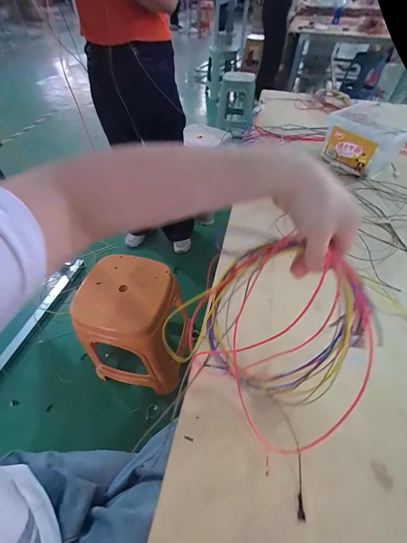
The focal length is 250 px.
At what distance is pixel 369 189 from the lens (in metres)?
0.680

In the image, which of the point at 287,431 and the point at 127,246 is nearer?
the point at 287,431

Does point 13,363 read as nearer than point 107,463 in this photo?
No

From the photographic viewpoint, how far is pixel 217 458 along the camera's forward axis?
1.036 ft

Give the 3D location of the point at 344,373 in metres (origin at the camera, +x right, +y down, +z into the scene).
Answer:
(0.183, 0.133, 0.320)

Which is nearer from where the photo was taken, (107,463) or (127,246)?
(107,463)

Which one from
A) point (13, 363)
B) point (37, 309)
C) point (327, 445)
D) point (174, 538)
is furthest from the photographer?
point (37, 309)

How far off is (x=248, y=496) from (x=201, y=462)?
0.065m

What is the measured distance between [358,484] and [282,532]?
0.369 feet

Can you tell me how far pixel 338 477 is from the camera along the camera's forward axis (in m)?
0.309

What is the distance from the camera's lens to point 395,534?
0.279 metres

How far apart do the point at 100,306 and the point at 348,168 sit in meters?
0.845

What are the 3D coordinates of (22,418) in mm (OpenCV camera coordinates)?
(-673, 549, 919)

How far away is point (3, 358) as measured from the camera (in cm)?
102.0

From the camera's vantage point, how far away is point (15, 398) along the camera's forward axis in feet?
3.126

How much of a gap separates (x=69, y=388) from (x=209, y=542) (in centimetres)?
95.0

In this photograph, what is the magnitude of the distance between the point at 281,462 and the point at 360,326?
7.86 inches

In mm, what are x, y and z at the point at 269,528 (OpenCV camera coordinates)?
(73, 287, 276)

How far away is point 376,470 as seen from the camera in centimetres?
31.5

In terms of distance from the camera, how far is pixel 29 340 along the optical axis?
1.091m

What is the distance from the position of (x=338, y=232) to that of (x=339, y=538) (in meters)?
0.335

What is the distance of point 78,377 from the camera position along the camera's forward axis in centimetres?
104.4

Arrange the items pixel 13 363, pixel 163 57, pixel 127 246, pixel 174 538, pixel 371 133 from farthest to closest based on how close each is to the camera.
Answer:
pixel 127 246
pixel 13 363
pixel 163 57
pixel 371 133
pixel 174 538
